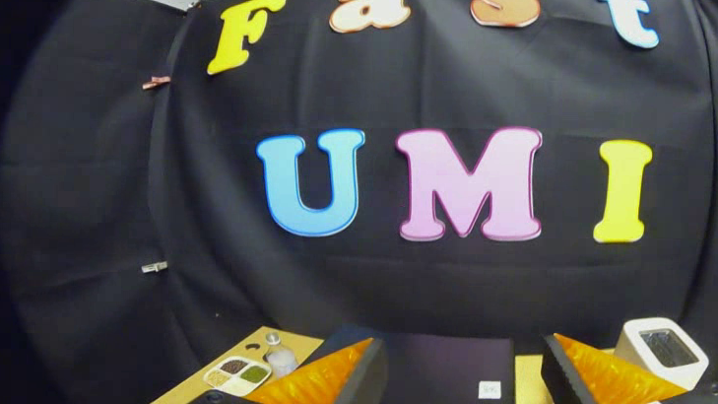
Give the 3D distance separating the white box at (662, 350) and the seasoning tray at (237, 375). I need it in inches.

36.5 in

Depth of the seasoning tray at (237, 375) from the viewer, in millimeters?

648 mm

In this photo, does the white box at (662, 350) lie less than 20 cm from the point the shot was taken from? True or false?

False

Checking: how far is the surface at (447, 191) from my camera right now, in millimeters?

753 mm

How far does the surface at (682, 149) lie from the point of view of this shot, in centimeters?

53.2 cm

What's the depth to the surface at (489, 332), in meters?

0.749 m

